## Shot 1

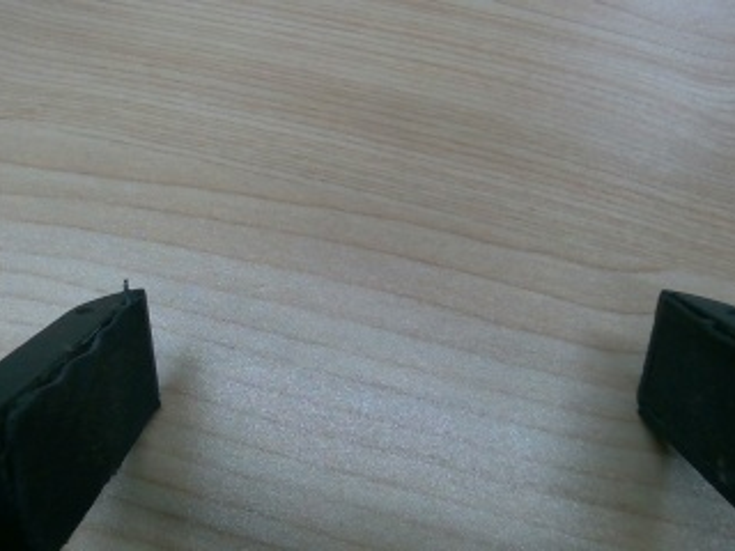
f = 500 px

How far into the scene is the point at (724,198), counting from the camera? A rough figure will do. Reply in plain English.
Close to 5 inches.
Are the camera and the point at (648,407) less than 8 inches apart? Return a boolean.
True
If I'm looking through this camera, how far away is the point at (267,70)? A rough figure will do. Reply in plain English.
The camera is 5 inches from the point at (267,70).
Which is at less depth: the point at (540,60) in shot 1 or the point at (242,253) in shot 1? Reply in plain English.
The point at (242,253) in shot 1 is in front.
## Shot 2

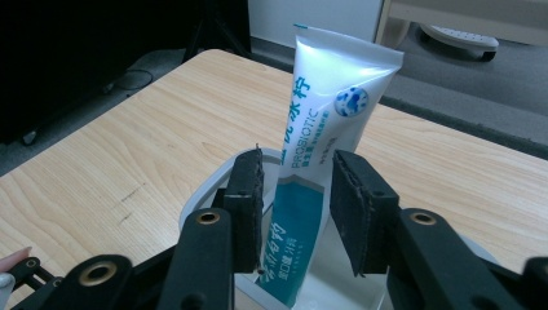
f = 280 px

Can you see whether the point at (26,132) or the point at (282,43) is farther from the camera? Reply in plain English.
The point at (282,43) is further away.
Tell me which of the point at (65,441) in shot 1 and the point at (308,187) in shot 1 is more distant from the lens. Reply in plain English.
The point at (308,187) in shot 1 is further away.
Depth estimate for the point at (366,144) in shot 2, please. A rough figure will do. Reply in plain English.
I'd estimate 13 inches.
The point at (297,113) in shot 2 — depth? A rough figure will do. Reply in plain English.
That's 4 inches.
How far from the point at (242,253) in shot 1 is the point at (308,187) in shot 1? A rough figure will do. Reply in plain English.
Around 1 inch, point to point.
